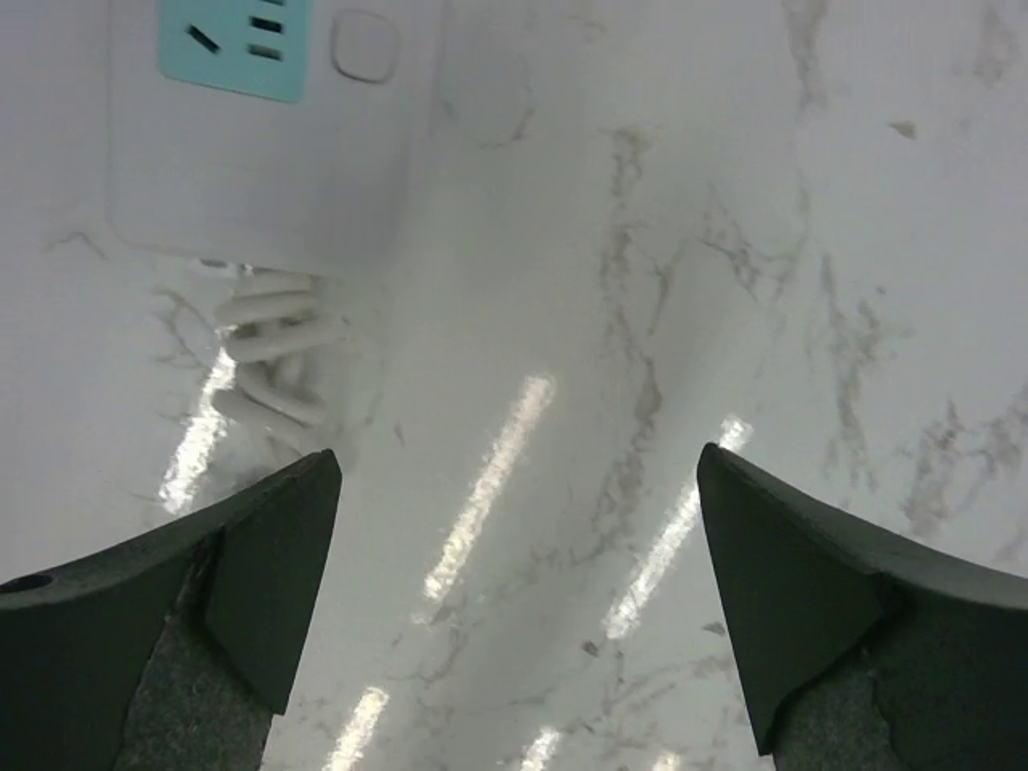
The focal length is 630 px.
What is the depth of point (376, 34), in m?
0.17
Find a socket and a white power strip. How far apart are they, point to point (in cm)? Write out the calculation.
Socket: pixel (244, 47), depth ≈ 15.8 cm
White power strip: pixel (219, 175), depth ≈ 16.6 cm
Difference across the image ≈ 3.2 cm
Depth difference = 16.6 − 15.8 = 0.8 cm
Total distance = √(difference across the image² + depth difference²) = √(3.2² + 0.8²) = 3.3 cm
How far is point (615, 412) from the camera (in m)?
0.25
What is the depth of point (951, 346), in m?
0.28
